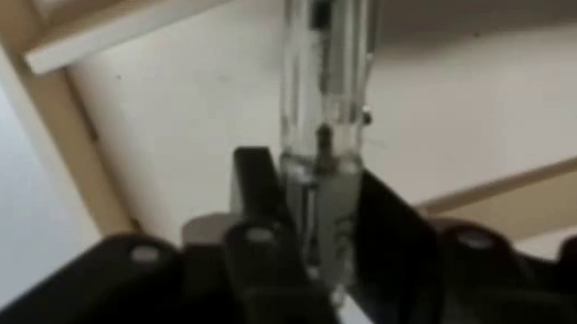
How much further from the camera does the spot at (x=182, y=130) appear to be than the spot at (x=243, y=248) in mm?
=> 102 mm
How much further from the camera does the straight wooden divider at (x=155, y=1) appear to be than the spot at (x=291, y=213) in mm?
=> 46 mm
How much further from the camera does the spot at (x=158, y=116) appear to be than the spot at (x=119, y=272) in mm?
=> 111 mm
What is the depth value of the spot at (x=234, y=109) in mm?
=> 225 mm
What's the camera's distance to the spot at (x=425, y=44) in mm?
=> 219 mm
